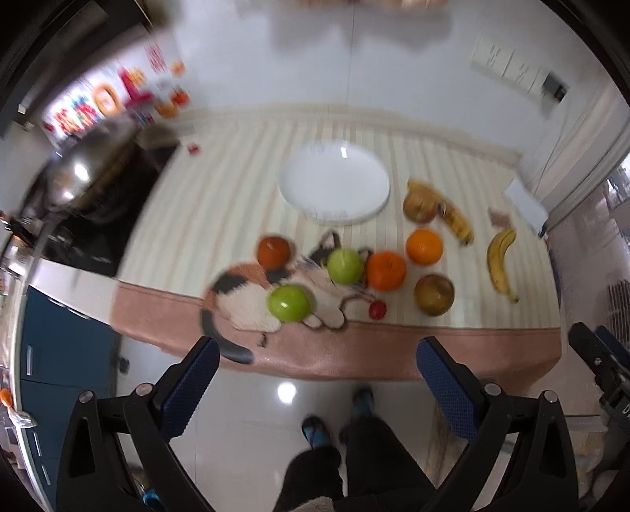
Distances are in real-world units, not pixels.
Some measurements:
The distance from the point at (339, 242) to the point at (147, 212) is 17 in.
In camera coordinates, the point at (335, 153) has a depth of 18 in.
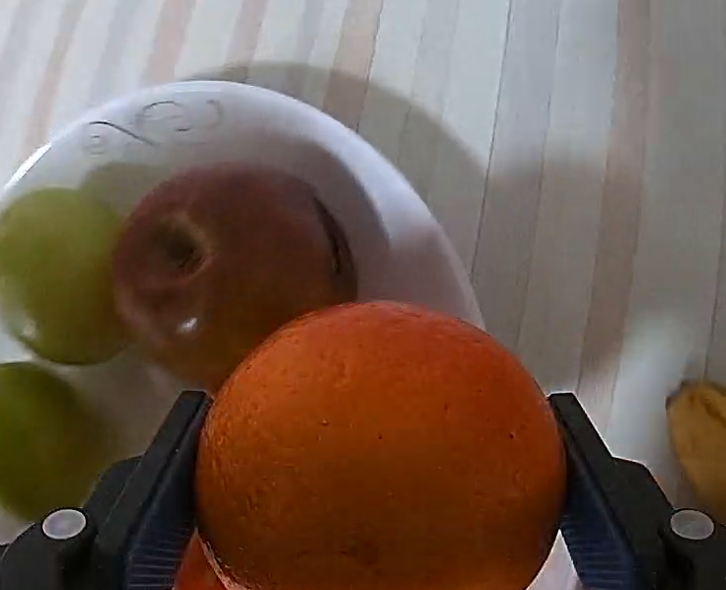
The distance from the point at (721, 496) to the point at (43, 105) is 12 in.
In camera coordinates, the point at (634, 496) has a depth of 3 in.
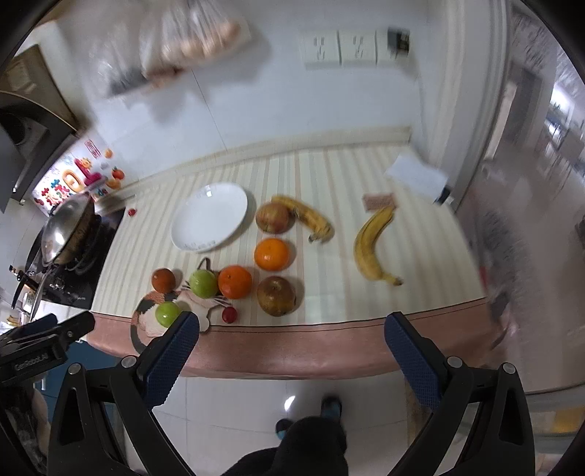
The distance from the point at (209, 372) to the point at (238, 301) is 6 in.
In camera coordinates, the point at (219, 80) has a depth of 16 in.
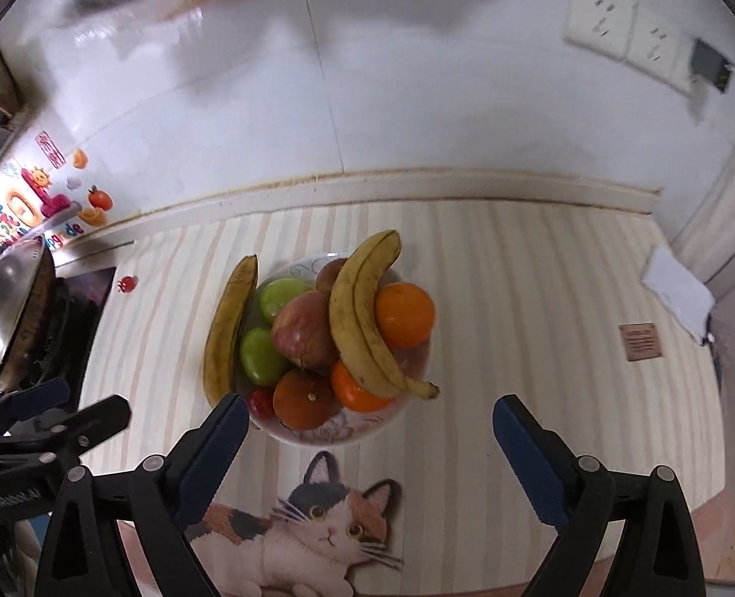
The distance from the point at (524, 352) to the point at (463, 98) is 11 in.
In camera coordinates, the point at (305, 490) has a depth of 10 in.
